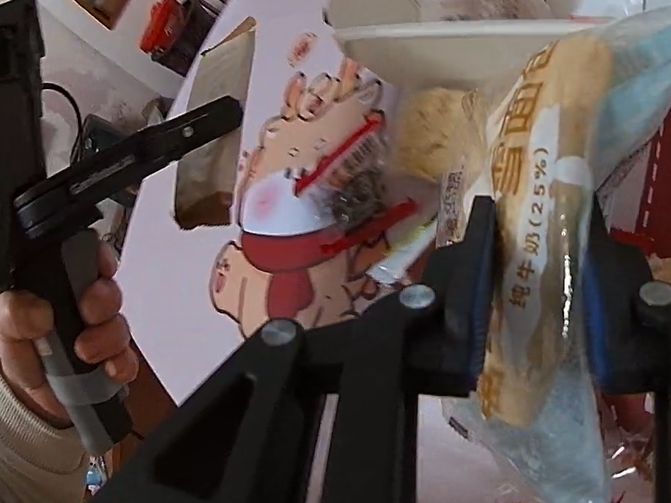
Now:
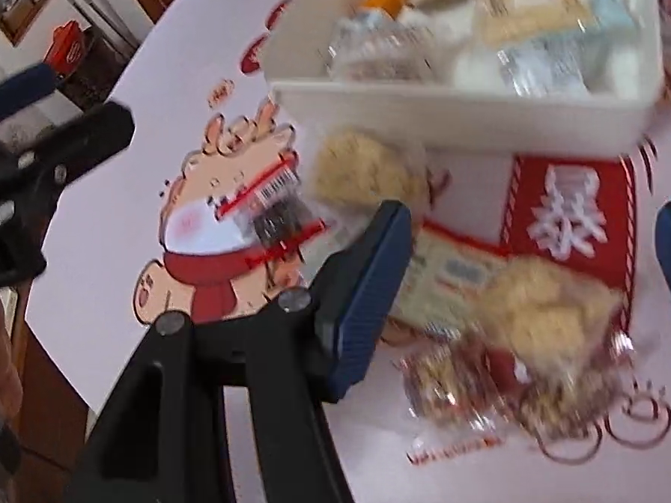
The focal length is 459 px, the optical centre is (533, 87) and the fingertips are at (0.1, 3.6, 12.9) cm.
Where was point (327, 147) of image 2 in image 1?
[414, 106]
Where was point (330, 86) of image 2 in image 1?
[420, 31]
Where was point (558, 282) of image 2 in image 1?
out of view
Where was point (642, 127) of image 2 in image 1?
out of view
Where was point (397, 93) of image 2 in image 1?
[503, 34]
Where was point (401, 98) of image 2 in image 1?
[509, 40]
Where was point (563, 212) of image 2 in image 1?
out of view
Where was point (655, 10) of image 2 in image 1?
out of view
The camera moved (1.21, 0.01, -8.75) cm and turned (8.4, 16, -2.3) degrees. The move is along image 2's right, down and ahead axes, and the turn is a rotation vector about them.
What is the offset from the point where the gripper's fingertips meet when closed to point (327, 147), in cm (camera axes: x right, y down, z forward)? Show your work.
Match in image 1: (414, 106)
Lens distortion: too large to triangulate
Depth by eye: about 33.9 cm
Right of the camera: about -16.5 cm
Down from the camera: about 4.8 cm
From the fingertips = (right, down, depth) - fingertips = (-16.5, 4.8, 33.9) - (0.1, 3.6, 12.9) = (-16.6, 1.2, 21.0) cm
Between the fingers? no
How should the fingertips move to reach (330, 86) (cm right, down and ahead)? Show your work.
Match in image 1: (420, 31)
Lens distortion: too large to triangulate
Depth by eye: about 30.3 cm
Right of the camera: about -14.4 cm
Down from the camera: about -0.1 cm
From the fingertips = (right, down, depth) - fingertips = (-14.4, -0.1, 30.3) - (0.1, 3.6, 12.9) = (-14.5, -3.7, 17.4) cm
Between the fingers? no
